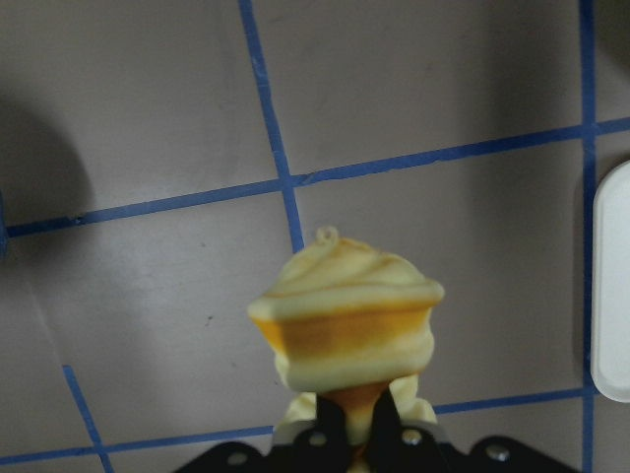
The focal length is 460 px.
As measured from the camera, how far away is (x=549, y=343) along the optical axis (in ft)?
1.34

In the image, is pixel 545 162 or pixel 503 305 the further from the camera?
pixel 503 305

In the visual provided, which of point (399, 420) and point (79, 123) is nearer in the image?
point (399, 420)

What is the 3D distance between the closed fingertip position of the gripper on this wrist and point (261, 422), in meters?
0.32

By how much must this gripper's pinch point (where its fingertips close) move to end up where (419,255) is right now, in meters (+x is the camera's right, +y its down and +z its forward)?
(0.075, -0.041, 0.228)

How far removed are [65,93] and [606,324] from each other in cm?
49.0

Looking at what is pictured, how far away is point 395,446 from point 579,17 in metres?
0.34

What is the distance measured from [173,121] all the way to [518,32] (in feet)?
0.88

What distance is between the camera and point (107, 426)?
46.1 cm

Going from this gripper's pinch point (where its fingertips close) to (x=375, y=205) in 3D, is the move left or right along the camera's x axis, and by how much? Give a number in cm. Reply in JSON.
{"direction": "right", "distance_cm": 3.6}

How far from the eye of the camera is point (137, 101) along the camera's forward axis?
1.174 ft

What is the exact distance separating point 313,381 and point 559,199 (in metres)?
0.31

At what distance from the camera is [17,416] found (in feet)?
1.52

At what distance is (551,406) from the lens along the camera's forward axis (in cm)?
43.0

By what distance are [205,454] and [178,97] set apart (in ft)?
1.00

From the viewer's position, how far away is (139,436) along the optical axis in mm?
463

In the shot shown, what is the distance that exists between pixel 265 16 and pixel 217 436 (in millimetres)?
387

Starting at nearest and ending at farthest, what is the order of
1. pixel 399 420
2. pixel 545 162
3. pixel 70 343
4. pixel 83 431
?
pixel 399 420 < pixel 545 162 < pixel 70 343 < pixel 83 431

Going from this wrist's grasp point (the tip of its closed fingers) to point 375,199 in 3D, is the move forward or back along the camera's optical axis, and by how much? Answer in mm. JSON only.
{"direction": "forward", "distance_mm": 214}

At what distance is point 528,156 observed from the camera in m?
0.36

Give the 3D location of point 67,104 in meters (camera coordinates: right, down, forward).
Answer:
(-0.197, -0.104, 0.361)

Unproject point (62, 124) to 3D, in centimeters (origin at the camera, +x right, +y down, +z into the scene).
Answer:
(-20.4, -9.0, 36.6)

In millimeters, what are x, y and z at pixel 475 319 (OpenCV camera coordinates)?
(141, 74, 405)

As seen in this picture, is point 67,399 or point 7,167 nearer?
point 7,167

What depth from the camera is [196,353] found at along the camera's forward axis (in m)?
0.43

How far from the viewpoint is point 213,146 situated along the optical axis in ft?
1.20

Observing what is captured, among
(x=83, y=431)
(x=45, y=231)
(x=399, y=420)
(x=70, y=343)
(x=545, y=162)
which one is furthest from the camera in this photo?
(x=83, y=431)
